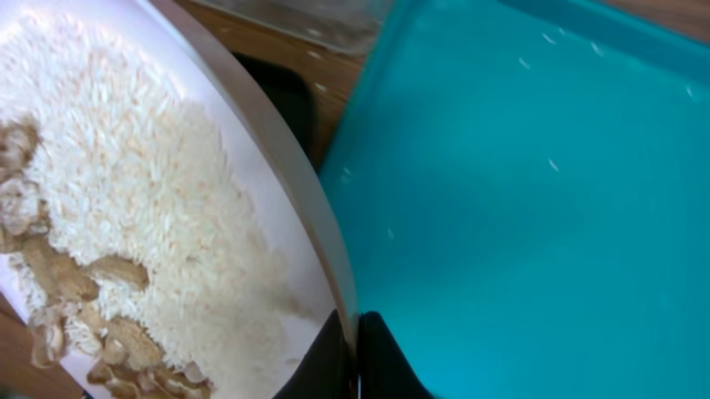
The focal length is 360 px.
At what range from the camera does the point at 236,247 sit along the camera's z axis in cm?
11.3

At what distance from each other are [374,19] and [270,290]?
0.683 feet

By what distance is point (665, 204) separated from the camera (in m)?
0.24

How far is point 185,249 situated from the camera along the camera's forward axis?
0.12 metres

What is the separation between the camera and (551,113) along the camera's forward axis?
244mm

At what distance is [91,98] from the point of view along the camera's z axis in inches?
4.23

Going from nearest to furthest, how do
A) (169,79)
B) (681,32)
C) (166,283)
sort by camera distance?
1. (169,79)
2. (166,283)
3. (681,32)

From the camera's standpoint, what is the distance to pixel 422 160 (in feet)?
0.86

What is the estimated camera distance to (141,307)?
13.2 cm

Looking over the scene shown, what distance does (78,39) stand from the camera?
0.10 meters

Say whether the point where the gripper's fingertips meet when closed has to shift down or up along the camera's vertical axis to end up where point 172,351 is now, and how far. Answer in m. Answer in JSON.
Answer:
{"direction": "down", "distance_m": 0.023}

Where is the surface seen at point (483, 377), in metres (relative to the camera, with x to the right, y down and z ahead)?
(0.097, 0.135, 0.273)

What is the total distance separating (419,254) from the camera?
0.27 metres

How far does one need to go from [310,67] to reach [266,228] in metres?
0.20

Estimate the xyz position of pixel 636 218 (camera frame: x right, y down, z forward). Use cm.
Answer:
(19.2, 1.3, 24.4)

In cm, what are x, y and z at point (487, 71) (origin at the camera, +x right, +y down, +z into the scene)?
(9.1, -8.9, 24.8)

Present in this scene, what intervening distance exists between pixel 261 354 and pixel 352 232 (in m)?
0.16

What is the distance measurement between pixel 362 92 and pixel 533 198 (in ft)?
0.47

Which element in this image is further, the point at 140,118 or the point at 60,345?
the point at 60,345

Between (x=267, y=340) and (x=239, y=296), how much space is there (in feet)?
0.06

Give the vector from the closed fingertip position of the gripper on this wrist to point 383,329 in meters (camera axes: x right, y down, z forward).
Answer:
(0.007, -0.005, -0.015)

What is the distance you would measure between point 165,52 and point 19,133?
0.07m

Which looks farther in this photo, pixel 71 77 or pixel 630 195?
pixel 630 195

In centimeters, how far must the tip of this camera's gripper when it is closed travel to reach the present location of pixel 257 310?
3.9

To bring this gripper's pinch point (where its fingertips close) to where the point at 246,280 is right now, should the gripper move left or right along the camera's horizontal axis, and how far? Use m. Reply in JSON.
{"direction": "left", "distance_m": 0.034}

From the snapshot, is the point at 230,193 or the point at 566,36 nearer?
the point at 230,193

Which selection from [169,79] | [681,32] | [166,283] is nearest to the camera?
[169,79]
